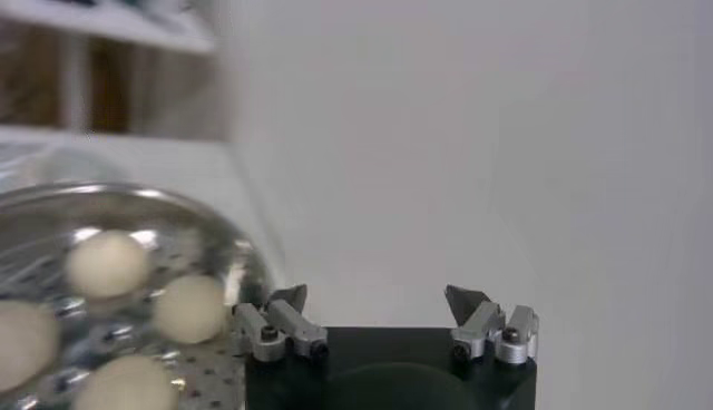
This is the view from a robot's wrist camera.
Input: Figure out the depth difference between point (388, 303) and the closer steamer seen at (134, 212)
Output: 85 millimetres
Input: Figure out the depth difference between point (355, 83) and the closer point (413, 123)
Output: 88 millimetres
Input: Figure out the depth difference between point (331, 95) and the closer point (184, 214)
Output: 153 millimetres
